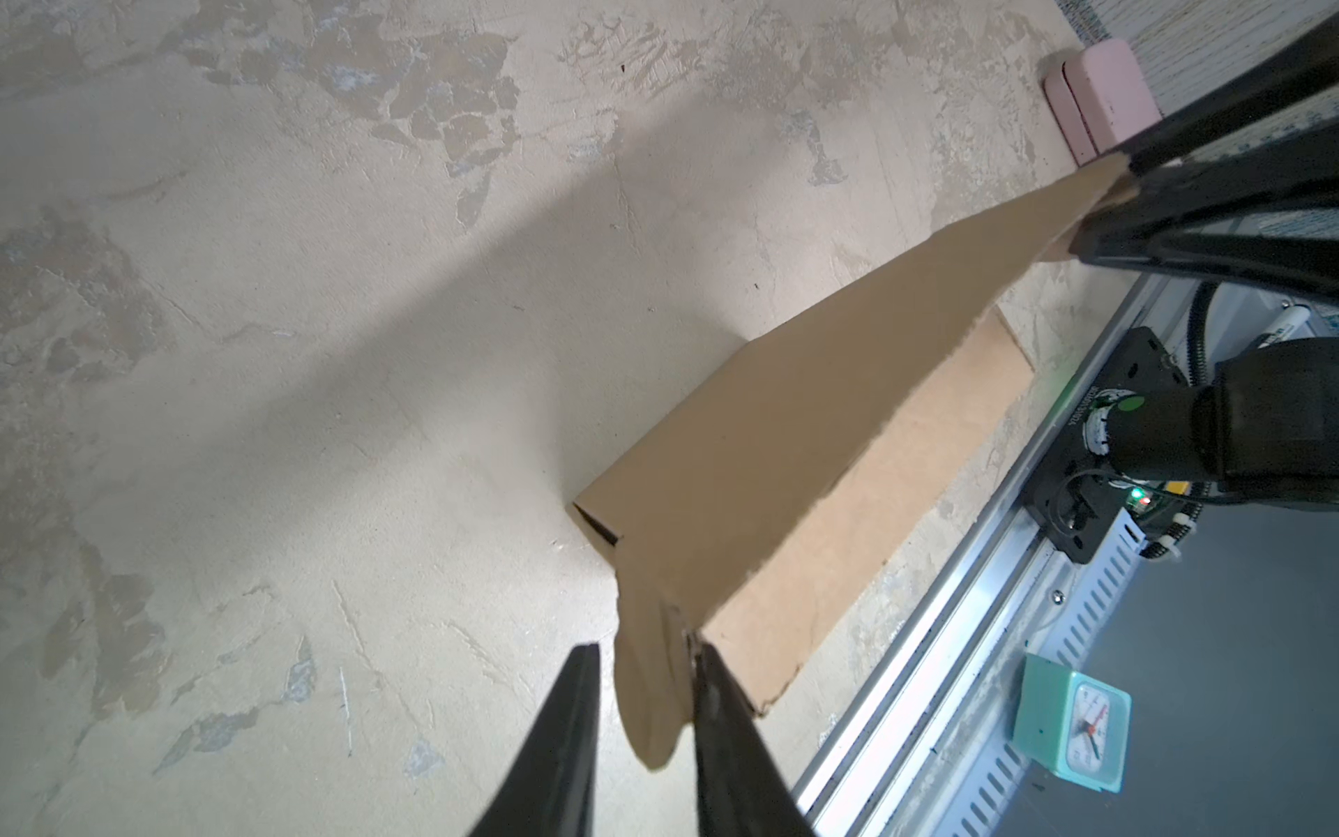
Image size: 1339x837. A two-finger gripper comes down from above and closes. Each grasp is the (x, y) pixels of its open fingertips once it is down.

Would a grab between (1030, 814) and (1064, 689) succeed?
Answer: No

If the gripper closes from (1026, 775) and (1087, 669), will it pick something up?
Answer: Yes

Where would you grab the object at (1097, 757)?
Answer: [[1040, 783], [1064, 649]]

